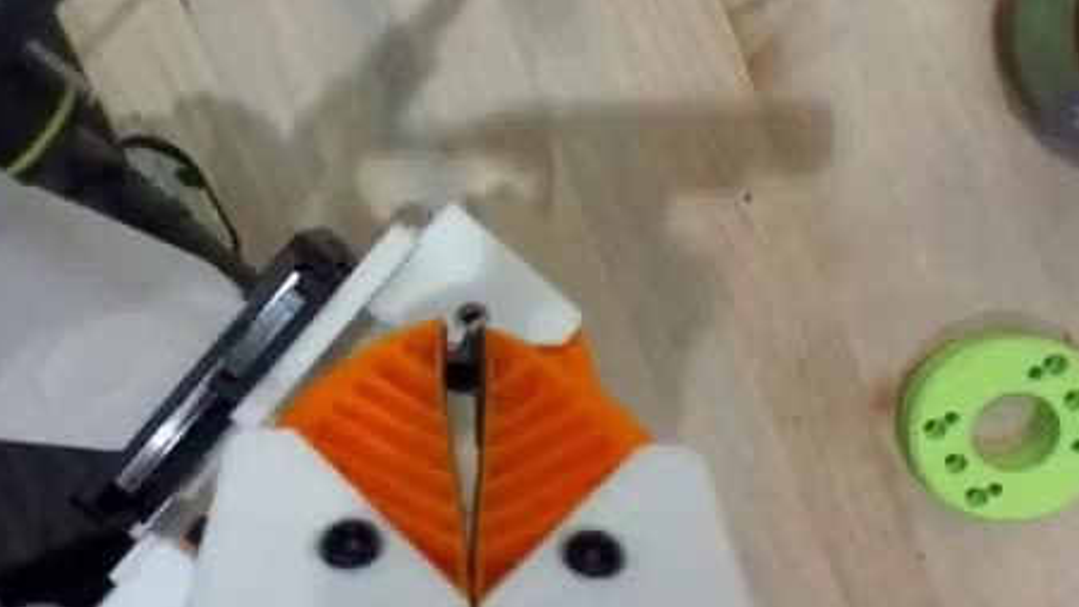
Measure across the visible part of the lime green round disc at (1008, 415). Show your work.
Physical size ≈ 8.7 cm
Edge pixels: (1008, 333), (1008, 517)
Apparent size = 517 - 333 = 184 px
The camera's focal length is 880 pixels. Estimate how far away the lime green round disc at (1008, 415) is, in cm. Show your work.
Depth = focal length * physical size / apparent size = 880 * 8.7 / 184 = 41.6 cm
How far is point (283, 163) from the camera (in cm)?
42.9
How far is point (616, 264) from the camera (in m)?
0.42
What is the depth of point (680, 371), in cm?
42.7
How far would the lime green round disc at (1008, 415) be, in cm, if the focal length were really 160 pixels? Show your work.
Depth = focal length * physical size / apparent size = 160 * 8.7 / 184 = 7.6 cm
